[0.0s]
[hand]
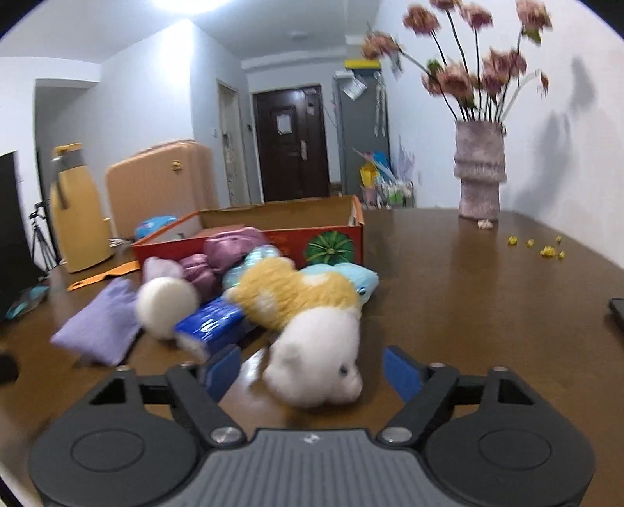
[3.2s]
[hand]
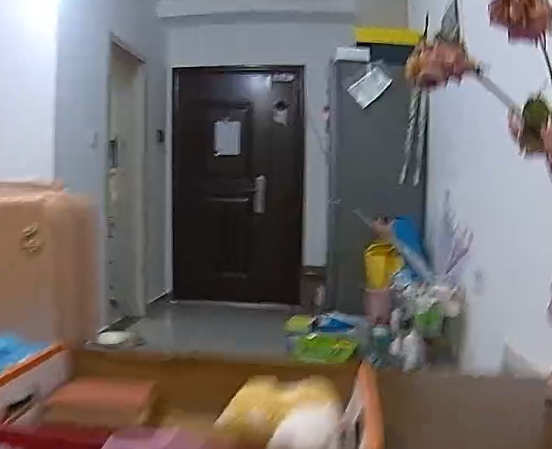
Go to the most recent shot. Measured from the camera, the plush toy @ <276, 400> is 0.50m away.
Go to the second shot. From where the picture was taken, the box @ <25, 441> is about 0.36m away.
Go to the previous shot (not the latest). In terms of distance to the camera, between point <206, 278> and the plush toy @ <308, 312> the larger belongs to point <206, 278>.
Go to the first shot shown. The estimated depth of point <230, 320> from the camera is 0.25m.
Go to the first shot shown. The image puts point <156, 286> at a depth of 0.25m.
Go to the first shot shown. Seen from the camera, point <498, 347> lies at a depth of 0.21m.
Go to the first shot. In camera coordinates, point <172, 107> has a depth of 2.35m.
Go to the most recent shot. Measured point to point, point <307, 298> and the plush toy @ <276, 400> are 4.49m apart.
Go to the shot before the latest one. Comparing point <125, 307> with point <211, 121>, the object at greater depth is point <211, 121>.
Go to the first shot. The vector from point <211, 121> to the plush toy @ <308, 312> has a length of 3.47m.
